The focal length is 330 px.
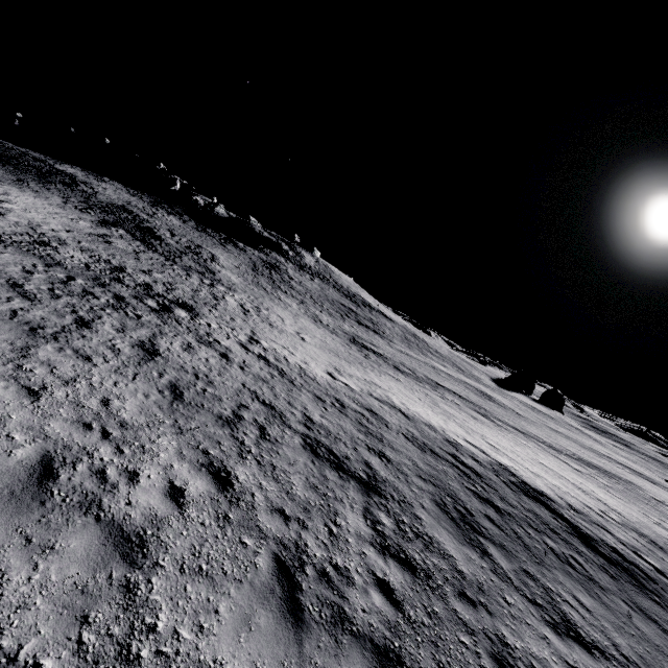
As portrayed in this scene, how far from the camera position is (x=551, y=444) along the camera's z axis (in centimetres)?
3031

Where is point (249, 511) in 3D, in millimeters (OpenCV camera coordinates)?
(-1568, 3322, 6234)

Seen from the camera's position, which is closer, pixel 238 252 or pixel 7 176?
pixel 7 176

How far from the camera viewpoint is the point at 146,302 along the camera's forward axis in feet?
52.7

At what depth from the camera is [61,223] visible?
24984mm

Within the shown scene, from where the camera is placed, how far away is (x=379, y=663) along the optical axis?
15.6ft

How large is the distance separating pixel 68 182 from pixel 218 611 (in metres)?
52.3

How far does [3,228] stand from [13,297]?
1175 cm

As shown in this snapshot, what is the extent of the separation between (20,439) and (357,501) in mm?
6683

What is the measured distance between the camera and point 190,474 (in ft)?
21.2

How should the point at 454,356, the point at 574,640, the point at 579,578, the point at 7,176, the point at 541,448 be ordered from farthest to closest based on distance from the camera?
the point at 454,356
the point at 7,176
the point at 541,448
the point at 579,578
the point at 574,640

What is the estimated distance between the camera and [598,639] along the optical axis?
7445mm

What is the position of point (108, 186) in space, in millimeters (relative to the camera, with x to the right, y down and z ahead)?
(-34103, -22289, 50406)

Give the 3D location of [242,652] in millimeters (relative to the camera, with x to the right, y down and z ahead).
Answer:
(-1126, 3931, 4117)

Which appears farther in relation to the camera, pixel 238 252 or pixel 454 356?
pixel 454 356

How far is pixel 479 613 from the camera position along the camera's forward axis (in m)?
6.52

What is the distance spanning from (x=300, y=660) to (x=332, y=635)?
0.64m

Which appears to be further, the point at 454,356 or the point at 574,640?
the point at 454,356

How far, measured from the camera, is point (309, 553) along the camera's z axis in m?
5.96

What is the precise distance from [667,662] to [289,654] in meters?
9.60

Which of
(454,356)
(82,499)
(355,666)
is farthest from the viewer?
(454,356)

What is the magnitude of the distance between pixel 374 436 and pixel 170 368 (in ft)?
24.0

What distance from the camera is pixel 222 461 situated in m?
7.22
